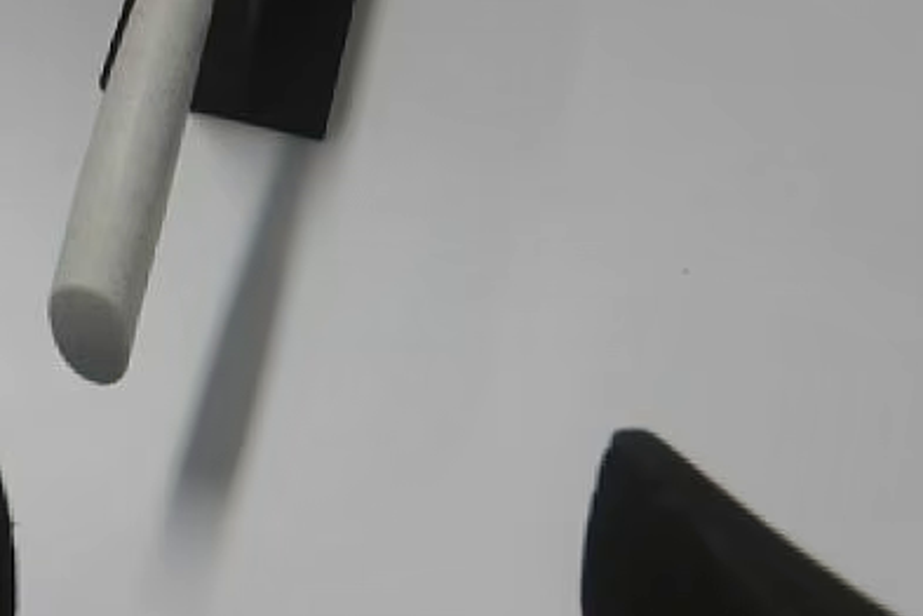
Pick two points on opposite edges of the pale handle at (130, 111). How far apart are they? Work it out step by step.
Actual span ≈ 1.8 cm
Edges: (101, 104), (183, 124)
Apparent span = √((183 - 101)² + (124 - 104)²) = 84 px
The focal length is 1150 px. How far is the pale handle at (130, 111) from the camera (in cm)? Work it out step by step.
Distance from the camera = focal length × actual span / apparent span = 1150 × 1.8 / 84 = 24.6 cm
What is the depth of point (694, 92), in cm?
41.1
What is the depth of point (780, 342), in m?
0.378
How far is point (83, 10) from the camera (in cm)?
39.5
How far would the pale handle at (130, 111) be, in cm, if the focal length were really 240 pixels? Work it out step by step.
Distance from the camera = focal length × actual span / apparent span = 240 × 1.8 / 84 = 5.1 cm
